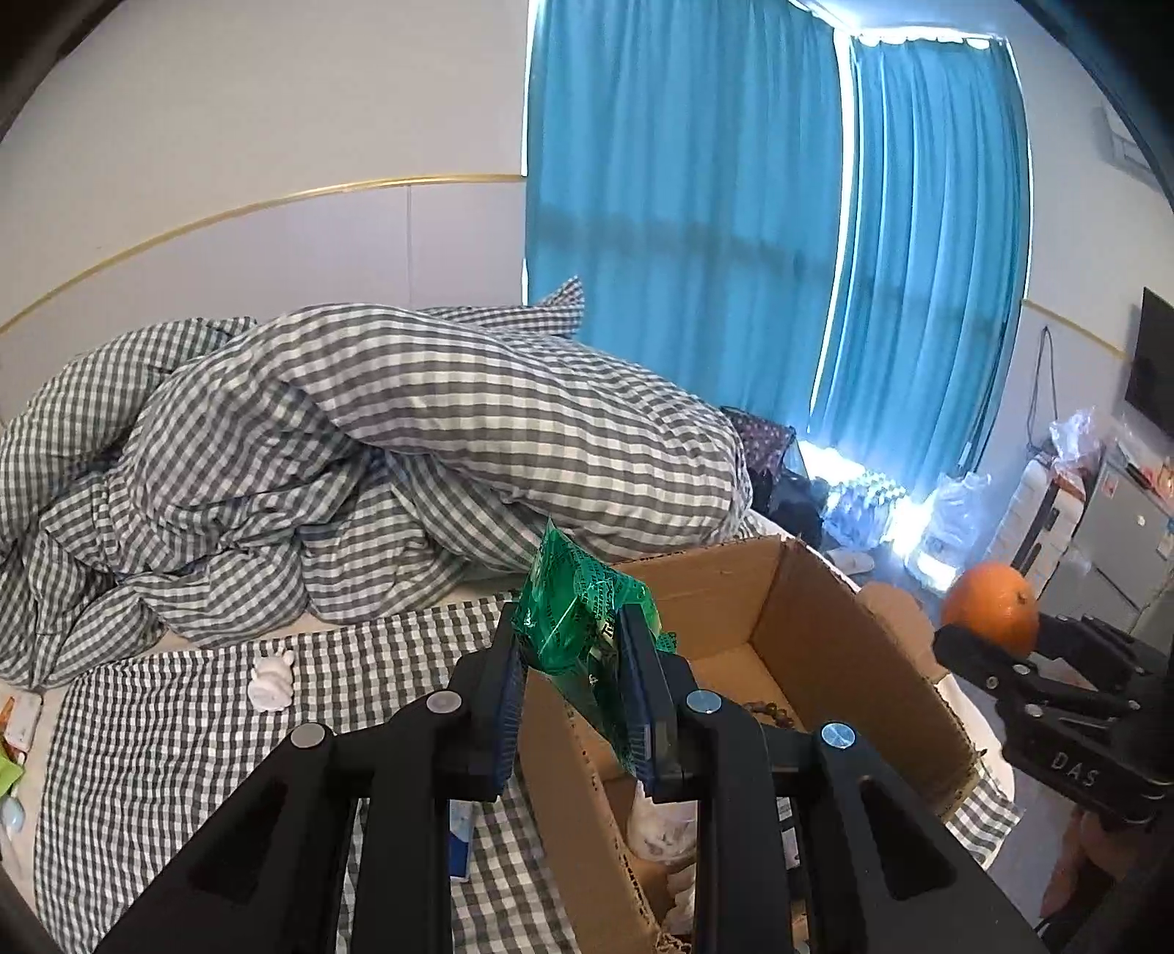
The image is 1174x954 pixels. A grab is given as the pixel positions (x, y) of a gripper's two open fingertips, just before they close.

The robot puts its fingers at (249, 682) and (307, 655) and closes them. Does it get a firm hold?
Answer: Yes

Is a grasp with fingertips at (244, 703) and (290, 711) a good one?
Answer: No

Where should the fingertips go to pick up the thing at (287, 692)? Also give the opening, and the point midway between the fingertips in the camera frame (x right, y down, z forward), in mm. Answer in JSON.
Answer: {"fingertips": [[245, 682], [306, 693]], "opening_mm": 86, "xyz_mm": [-314, 196, 377]}

